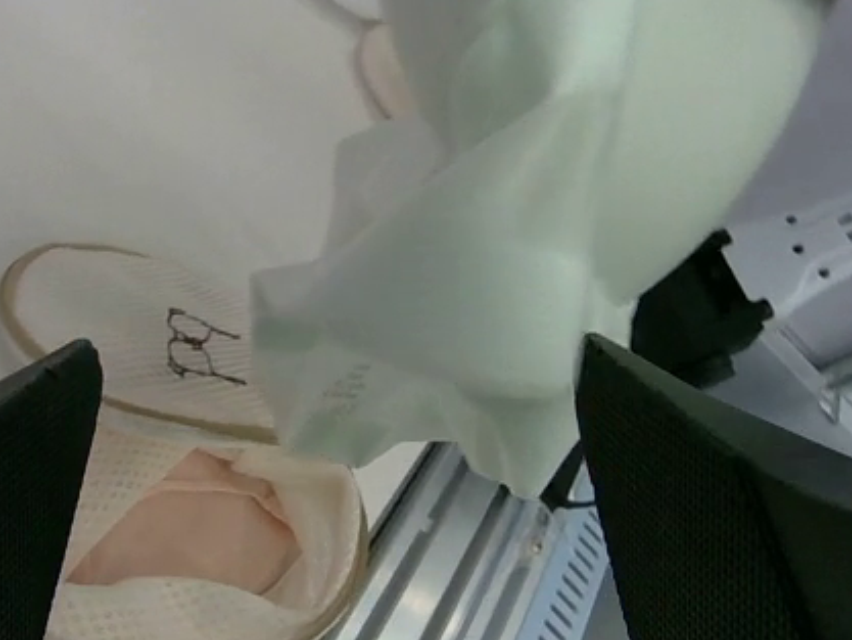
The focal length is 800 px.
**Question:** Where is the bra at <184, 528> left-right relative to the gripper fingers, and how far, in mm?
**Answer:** Left: 66 millimetres

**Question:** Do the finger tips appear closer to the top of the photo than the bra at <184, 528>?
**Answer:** Yes

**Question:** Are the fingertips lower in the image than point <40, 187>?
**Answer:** Yes

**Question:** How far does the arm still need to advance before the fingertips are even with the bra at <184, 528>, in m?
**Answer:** 0.052 metres

